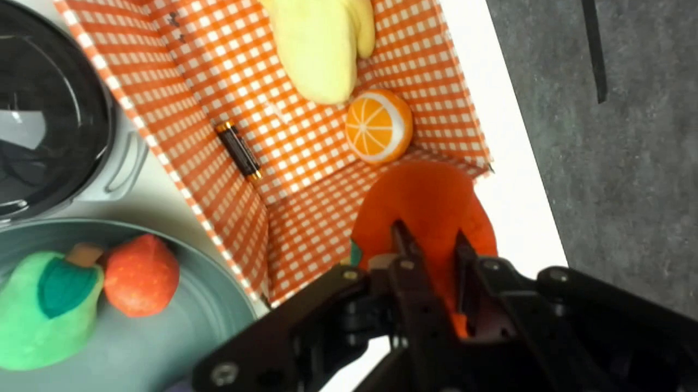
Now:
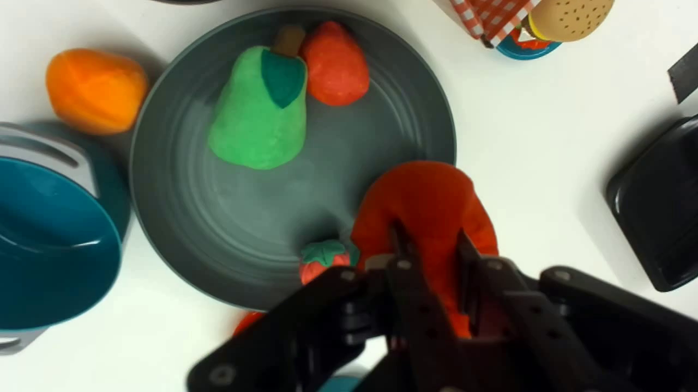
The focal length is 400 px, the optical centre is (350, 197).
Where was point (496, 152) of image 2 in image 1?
hidden
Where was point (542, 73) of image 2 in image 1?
hidden
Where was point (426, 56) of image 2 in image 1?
hidden
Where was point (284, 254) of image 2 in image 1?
out of view
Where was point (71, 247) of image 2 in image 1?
out of view
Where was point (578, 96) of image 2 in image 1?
hidden
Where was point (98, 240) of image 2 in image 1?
out of view
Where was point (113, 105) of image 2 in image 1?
out of view
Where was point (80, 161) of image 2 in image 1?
out of view
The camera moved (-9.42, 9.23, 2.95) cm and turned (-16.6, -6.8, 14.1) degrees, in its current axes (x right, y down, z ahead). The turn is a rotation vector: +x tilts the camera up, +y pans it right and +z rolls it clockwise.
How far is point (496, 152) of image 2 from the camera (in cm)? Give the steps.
Same point in image 1: hidden, so can't triangulate
Depth: about 39.5 cm
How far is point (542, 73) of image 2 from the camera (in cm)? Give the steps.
Same point in image 1: hidden, so can't triangulate
Depth: about 37.0 cm
